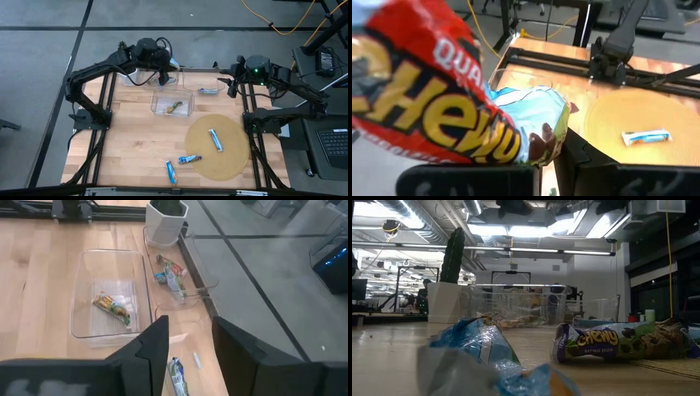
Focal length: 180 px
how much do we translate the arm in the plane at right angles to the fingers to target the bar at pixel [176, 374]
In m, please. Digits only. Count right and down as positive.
[-0.004, 0.265]
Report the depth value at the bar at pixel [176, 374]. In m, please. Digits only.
0.419
